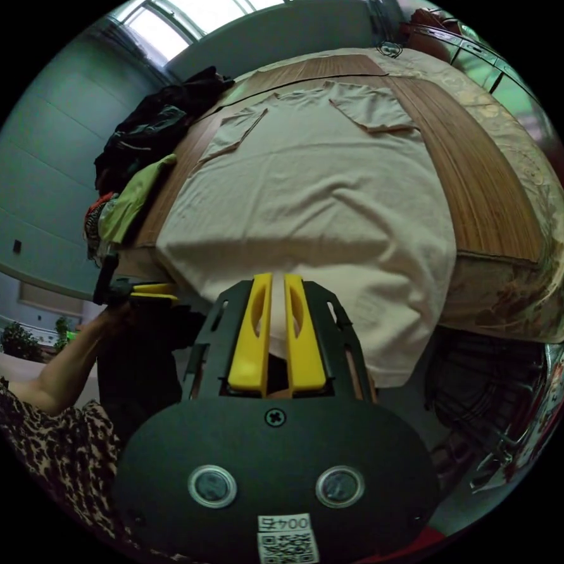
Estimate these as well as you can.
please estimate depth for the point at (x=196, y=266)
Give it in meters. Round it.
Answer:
0.30 meters
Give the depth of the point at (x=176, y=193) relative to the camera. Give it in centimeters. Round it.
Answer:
40 centimeters
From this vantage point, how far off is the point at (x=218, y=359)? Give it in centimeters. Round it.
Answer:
7 centimeters
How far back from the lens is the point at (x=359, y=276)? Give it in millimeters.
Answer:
182 millimeters
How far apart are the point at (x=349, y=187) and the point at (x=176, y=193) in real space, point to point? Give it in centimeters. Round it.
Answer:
44 centimeters
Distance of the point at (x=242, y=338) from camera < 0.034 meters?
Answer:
nope
